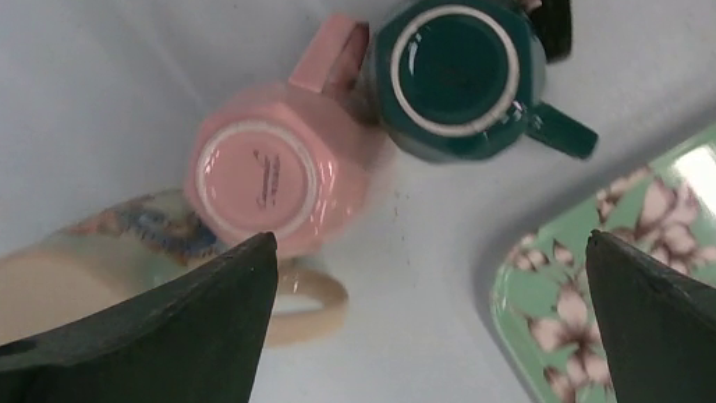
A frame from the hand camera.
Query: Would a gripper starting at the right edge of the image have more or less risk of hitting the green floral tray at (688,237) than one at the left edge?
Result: more
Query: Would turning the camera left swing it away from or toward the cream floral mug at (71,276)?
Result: toward
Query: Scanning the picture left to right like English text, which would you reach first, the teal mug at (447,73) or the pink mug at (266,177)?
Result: the pink mug
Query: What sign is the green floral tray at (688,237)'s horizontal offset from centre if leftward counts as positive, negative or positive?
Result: negative
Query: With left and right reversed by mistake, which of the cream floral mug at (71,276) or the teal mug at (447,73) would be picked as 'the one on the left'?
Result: the teal mug
